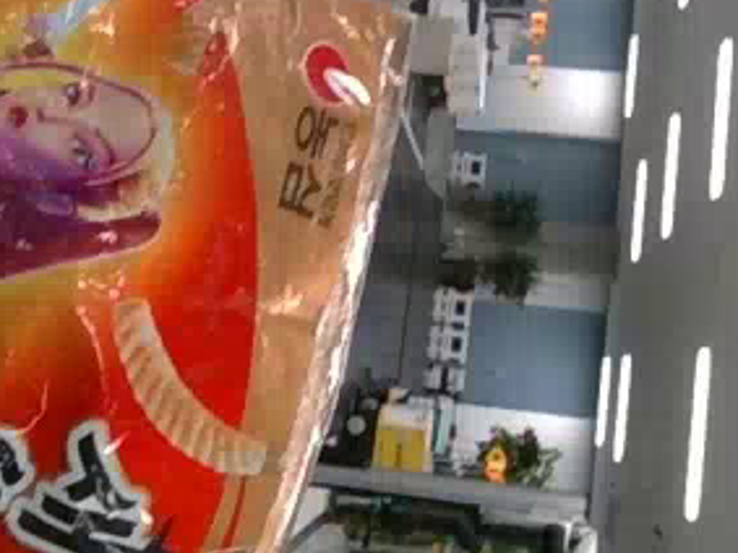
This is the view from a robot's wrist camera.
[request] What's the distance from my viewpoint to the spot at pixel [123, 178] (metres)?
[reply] 0.206 metres or so.
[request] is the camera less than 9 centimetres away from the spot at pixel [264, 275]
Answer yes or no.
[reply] no
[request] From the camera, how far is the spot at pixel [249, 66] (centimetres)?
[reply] Estimated at 22.0 centimetres.
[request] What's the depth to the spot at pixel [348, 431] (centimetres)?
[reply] It's 667.4 centimetres away.
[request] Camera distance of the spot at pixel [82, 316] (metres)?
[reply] The spot at pixel [82, 316] sits about 0.201 metres away.
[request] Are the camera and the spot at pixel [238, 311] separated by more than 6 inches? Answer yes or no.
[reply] yes
